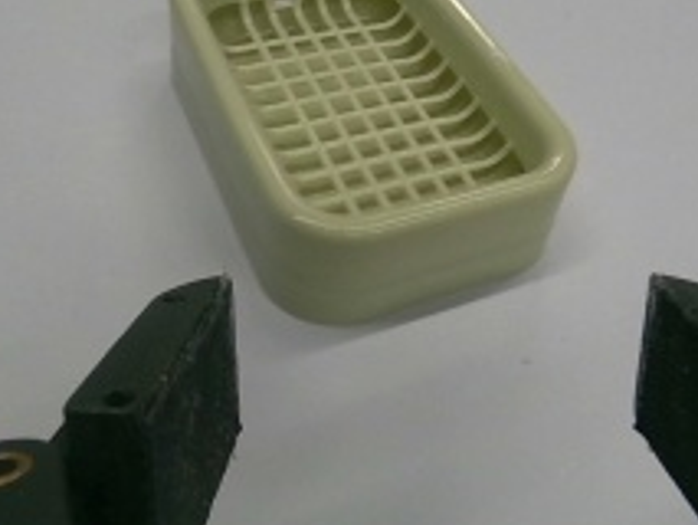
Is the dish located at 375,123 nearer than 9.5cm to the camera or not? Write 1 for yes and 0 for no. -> 0
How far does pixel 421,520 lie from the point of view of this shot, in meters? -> It's 0.152m away.
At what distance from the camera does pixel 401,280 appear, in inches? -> It's 6.9in away.
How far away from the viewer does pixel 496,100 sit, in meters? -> It's 0.203m away.
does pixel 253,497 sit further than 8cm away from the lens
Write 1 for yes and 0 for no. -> 1
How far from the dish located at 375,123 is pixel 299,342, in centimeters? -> I'd say 7.2cm.
